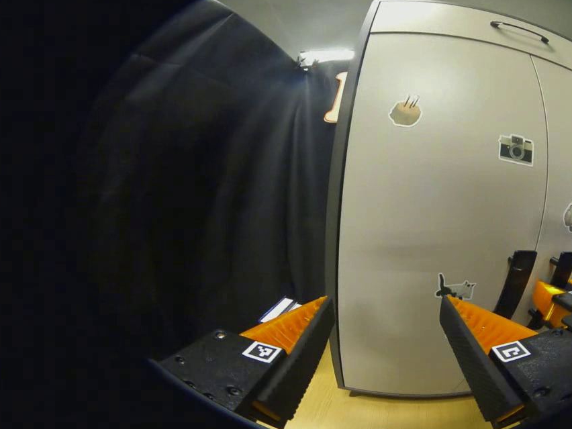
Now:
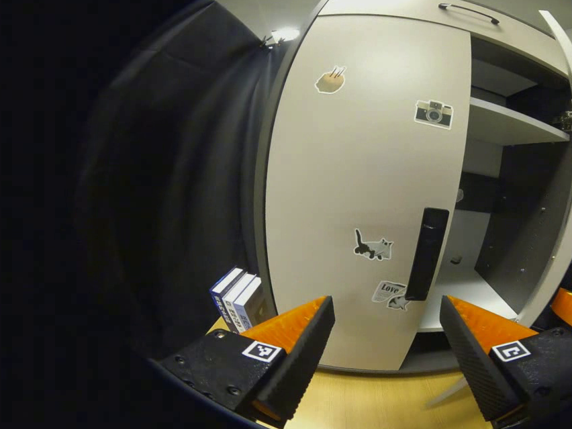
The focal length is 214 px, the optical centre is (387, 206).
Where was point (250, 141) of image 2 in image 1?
[296, 167]
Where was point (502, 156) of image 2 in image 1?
hidden
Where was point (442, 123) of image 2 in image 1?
[525, 159]
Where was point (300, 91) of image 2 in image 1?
[373, 122]
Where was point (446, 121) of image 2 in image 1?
[528, 158]
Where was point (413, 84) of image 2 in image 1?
[491, 115]
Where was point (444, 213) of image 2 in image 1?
[533, 254]
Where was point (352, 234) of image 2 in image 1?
[437, 278]
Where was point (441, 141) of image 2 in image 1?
[526, 178]
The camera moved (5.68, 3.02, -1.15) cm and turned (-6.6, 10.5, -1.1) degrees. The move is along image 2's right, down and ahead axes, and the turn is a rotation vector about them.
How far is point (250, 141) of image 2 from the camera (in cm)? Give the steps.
In image 1: (296, 167)
Lens distortion: too large to triangulate
Depth ≈ 74.1 cm
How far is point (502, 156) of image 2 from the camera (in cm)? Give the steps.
In image 1: hidden, so can't triangulate
Depth ≈ 55.8 cm
